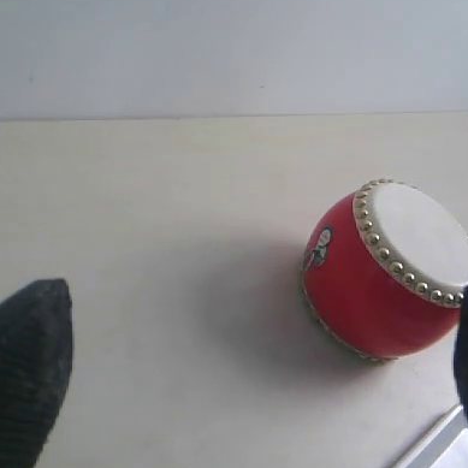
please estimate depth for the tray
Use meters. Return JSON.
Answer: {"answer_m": 0.46}
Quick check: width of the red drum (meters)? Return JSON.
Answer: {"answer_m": 0.13}
